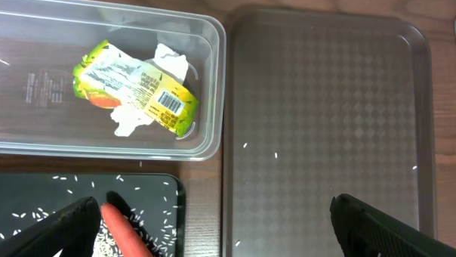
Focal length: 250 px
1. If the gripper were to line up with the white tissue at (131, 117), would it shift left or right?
left
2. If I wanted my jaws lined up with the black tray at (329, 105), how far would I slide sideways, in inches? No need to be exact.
right 6 in
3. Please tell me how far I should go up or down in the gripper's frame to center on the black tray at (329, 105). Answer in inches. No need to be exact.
down 2 in
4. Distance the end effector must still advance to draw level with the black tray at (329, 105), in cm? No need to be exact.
around 25 cm
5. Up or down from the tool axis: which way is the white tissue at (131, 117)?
down
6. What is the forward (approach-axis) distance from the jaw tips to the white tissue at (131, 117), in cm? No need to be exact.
around 19 cm
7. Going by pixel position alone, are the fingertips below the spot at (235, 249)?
no
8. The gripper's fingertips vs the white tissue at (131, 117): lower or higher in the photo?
lower
